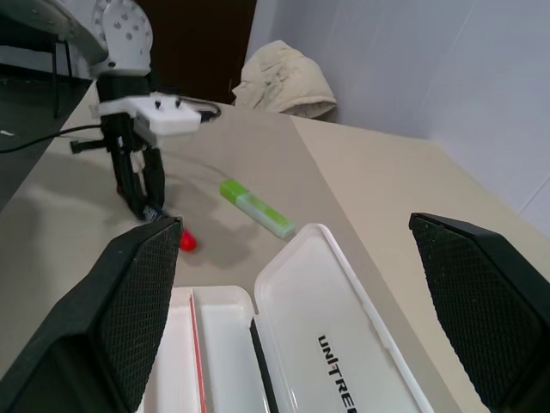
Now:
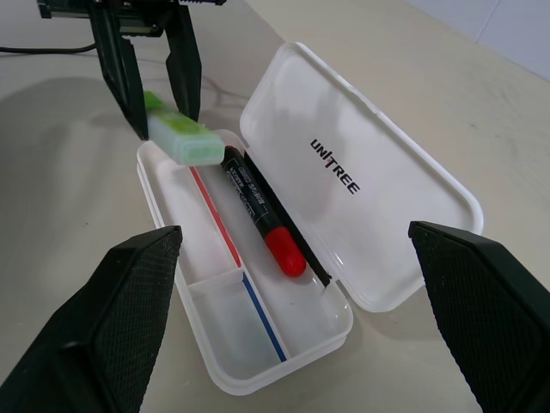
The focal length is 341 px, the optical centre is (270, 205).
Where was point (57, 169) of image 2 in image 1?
[64, 295]
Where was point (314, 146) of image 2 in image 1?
[321, 343]
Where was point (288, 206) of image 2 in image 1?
[282, 398]
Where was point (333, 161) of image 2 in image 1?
[338, 371]
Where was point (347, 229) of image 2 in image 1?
out of view
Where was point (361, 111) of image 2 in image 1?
[375, 330]
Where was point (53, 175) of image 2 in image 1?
[58, 302]
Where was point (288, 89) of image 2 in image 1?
[307, 269]
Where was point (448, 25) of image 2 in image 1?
[492, 192]
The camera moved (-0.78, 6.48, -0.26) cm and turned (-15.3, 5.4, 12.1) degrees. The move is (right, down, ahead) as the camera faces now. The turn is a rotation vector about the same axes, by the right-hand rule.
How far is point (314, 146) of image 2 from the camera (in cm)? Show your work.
Match in image 1: (321, 343)
Lens distortion: small
Corrected for the turn = (321, 343) rotated by (15.3, -5.4, -12.1) degrees = (303, 236)
Parallax in y = 236 - 146 = 90 px
Pixels from centre = 236 - 205 = 31 px
Depth = (focal length * move down - pixels from centre * move ahead) / parallax = (341 * 6.48 - 31 * (-0.26)) / 90 = (2209.68 - (-8.06)) / 90 = 2217.74 / 90 = 24.6 cm
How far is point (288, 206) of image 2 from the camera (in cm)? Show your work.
Match in image 1: (282, 398)
Lens distortion: small
Corrected for the turn = (282, 398) rotated by (15.3, -5.4, -12.1) degrees = (277, 289)
Parallax in y = 289 - 206 = 83 px
Pixels from centre = 289 - 205 = 84 px
Depth = (focal length * move down - pixels from centre * move ahead) / parallax = (341 * 6.48 - 84 * (-0.26)) / 83 = (2209.68 - (-21.84)) / 83 = 2231.52 / 83 = 26.9 cm
